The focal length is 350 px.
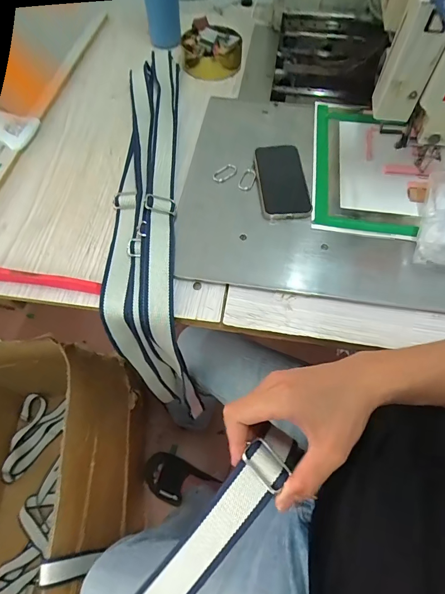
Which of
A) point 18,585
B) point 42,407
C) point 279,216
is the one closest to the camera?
point 279,216

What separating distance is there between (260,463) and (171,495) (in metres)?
0.772

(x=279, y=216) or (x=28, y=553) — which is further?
(x=28, y=553)

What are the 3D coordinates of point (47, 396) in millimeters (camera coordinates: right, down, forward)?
(-538, 305, 1084)

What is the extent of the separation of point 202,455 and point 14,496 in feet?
1.727

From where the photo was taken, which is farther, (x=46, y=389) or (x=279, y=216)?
(x=46, y=389)

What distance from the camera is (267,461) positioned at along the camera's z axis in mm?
300

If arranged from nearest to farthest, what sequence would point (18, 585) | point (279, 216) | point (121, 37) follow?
point (279, 216) → point (121, 37) → point (18, 585)

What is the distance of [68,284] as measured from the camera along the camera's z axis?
45.8cm

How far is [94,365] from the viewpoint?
786mm

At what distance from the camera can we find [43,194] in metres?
0.555

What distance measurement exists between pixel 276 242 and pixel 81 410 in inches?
20.16

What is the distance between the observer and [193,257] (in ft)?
1.561

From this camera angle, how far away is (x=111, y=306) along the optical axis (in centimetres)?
45.6

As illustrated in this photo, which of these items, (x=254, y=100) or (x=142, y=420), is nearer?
(x=254, y=100)

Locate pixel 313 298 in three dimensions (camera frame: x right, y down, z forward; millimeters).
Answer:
(118, 2, 457)

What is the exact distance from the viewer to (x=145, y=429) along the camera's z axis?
1.044 m

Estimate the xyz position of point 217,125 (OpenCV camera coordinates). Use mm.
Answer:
(-9, -276, 568)

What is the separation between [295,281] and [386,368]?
6.68 inches

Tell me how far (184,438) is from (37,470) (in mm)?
428

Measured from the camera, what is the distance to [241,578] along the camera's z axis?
435 mm

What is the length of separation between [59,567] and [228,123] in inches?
29.88

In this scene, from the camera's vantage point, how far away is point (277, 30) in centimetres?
68.2
